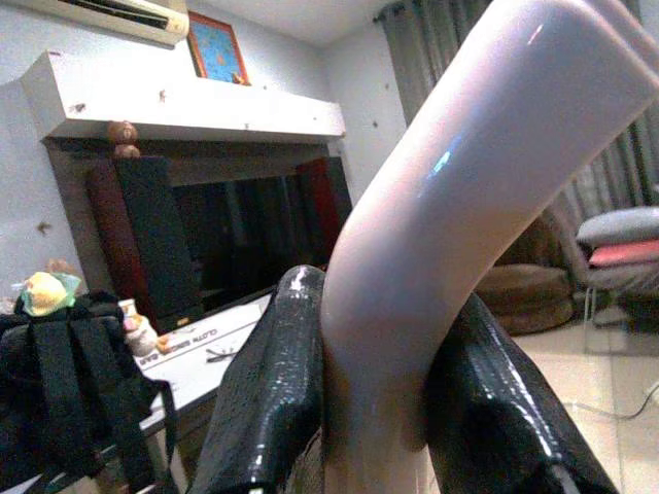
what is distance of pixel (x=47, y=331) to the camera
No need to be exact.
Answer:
0.63 m
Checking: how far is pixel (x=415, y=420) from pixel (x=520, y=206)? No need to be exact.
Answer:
0.04 m
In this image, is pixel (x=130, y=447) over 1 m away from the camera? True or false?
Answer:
false
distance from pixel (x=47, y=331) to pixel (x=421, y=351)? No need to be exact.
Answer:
0.73 m
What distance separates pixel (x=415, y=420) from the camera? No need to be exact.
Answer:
0.07 m
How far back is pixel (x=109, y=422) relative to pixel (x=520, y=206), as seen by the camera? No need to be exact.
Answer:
0.58 m
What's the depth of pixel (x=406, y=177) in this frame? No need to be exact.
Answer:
0.06 m
